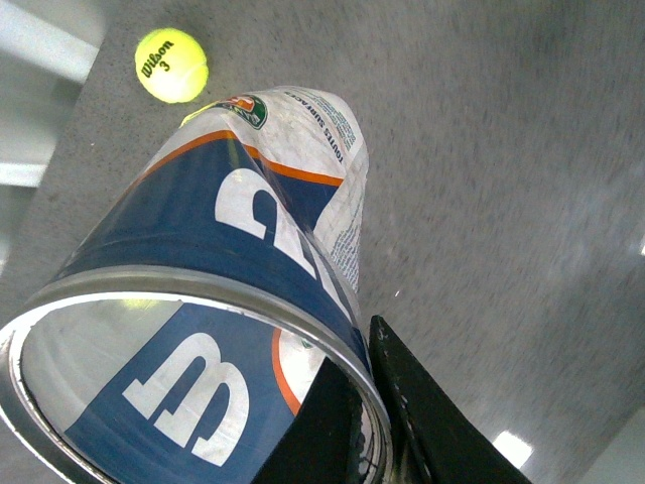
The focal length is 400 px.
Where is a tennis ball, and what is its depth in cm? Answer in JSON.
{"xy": [168, 57], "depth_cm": 37.8}
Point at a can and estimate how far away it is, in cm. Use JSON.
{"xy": [162, 363], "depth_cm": 11.5}
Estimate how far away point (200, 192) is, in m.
0.081
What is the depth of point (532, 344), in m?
0.383
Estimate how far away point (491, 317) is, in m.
0.388
